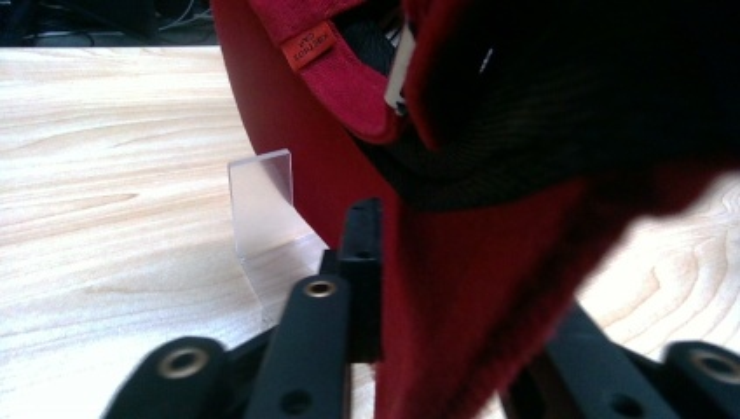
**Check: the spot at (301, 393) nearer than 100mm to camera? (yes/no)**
yes

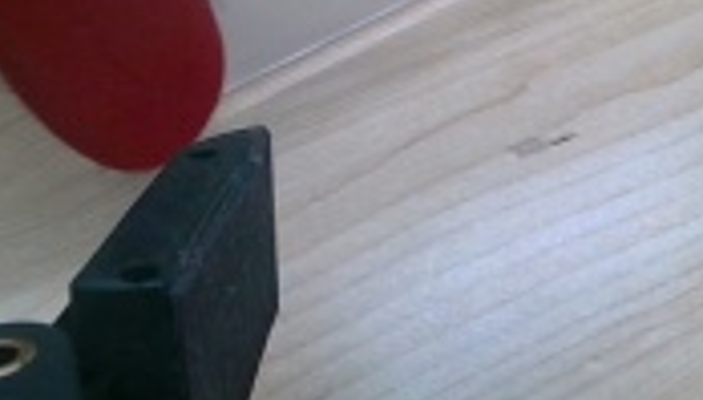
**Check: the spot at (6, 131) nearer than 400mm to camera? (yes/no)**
yes

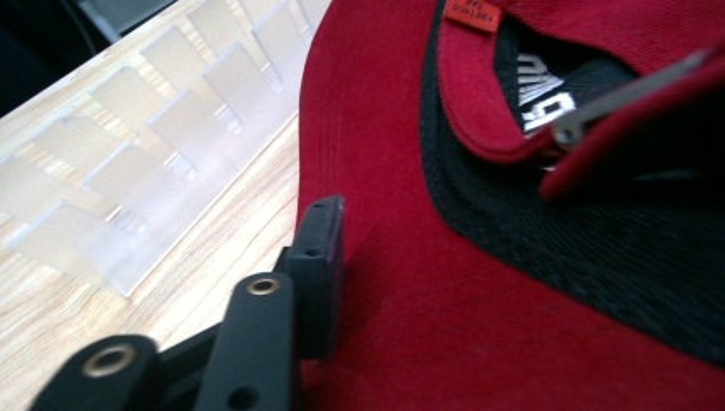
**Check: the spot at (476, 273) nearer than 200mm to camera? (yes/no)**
yes

